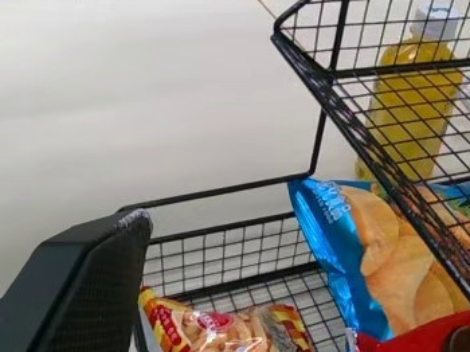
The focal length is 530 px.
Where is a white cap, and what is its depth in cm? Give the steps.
Position in the image: (437, 23)
Edges: (413, 17), (459, 27)
Span in pixels = √((459 - 413)² + (27 - 17)²) = 47 px
Real span ≈ 3.1 cm
Distance from the camera = focal length · real span / span in pixels = 530 · 3.1 / 47 = 35.0 cm
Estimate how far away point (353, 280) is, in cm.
27.7
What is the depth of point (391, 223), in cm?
27.9
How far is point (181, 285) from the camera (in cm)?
33.5
